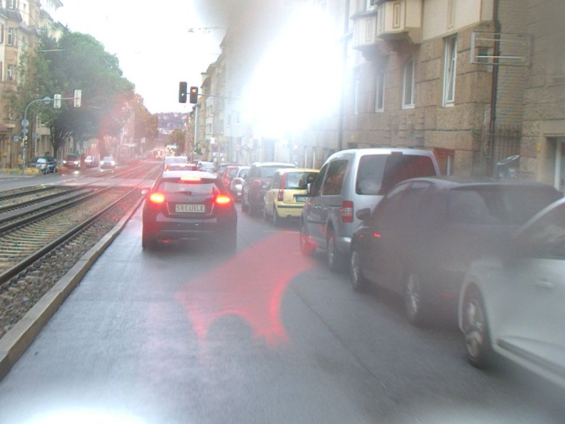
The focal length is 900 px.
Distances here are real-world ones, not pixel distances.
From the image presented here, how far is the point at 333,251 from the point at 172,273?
2613 mm

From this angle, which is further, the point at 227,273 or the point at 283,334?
the point at 227,273

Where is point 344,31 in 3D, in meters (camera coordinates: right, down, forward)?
(2.61, -7.26, 38.23)

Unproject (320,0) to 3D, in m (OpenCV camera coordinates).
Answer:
(1.74, -9.19, 41.03)

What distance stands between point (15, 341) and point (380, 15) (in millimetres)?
21973

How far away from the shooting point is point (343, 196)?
13.7 meters

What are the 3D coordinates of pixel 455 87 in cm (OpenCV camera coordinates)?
(446, -310, 2384)

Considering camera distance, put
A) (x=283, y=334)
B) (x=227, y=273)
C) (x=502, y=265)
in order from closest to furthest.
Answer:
(x=502, y=265) → (x=283, y=334) → (x=227, y=273)

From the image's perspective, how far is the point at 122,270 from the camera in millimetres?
13263

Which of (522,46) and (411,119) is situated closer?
(522,46)

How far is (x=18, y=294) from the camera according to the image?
10.6 m

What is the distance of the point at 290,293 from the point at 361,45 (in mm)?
21594

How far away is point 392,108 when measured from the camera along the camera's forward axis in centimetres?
2972

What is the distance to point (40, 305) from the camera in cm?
956

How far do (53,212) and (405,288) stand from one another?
745 inches

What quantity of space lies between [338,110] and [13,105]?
1657 inches

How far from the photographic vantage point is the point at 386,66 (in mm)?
31287

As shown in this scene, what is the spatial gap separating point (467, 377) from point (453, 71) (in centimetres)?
1818

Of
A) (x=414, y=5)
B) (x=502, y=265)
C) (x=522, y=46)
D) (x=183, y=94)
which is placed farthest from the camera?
(x=183, y=94)

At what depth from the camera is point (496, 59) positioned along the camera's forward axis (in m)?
21.6

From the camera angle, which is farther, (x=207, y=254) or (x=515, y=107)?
(x=515, y=107)

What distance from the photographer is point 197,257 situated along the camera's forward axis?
15.3m

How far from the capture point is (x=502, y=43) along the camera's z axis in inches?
850
